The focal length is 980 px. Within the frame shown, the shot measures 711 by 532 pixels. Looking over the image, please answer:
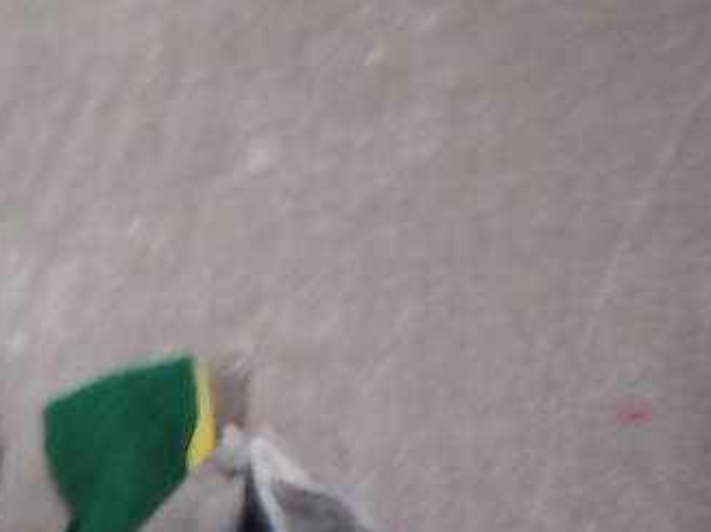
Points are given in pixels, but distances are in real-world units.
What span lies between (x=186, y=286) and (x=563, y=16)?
229 mm

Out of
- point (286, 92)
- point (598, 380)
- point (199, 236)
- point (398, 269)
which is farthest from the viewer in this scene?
point (286, 92)

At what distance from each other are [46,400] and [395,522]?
0.609 feet

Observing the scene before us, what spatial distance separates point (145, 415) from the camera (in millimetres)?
362

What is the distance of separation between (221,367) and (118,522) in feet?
0.317

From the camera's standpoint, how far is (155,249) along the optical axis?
0.486 m

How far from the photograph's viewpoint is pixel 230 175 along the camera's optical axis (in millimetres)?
507

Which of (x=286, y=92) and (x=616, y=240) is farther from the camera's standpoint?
(x=286, y=92)

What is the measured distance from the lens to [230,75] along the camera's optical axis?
0.573 meters

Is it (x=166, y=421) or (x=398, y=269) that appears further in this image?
(x=398, y=269)

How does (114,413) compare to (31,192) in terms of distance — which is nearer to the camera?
(114,413)

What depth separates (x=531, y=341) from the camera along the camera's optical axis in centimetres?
37.4

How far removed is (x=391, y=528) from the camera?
339mm

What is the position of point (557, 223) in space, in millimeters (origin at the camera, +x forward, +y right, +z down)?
(409, 81, -17)

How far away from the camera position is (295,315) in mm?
423

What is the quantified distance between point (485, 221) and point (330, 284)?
71mm

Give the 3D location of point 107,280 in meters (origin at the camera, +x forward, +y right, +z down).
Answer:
(0.482, -0.124, 0.007)

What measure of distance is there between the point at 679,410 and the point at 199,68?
365 millimetres

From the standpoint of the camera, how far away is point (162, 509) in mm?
105

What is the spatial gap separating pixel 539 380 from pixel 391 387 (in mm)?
55

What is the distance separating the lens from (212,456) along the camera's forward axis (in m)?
0.122

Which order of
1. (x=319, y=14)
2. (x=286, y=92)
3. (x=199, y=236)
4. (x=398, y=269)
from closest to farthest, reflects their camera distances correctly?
(x=398, y=269), (x=199, y=236), (x=286, y=92), (x=319, y=14)

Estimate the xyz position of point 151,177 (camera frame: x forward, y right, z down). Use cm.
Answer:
(53.0, -11.2, -4.9)
